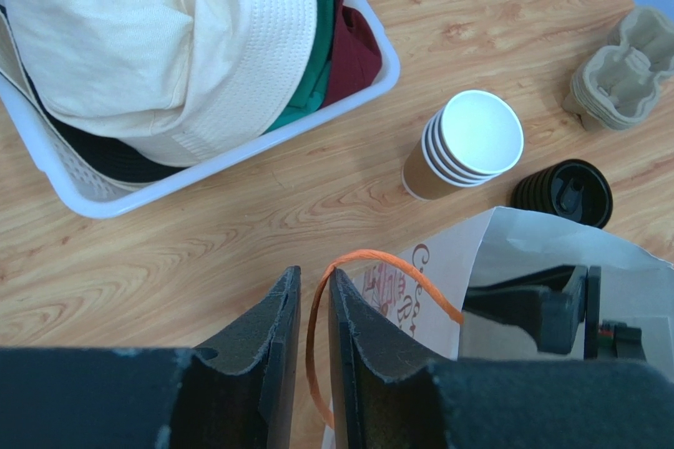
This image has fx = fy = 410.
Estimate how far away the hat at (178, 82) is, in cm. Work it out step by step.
True span ≈ 20.5 cm
Edges: (33, 82), (298, 82)
Span in the image = 298 - 33 = 265 px
Depth = focal length * true span / span in the image = 410 * 20.5 / 265 = 31.7 cm
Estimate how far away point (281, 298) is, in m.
0.108
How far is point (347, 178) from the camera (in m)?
0.495
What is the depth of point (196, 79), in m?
0.313
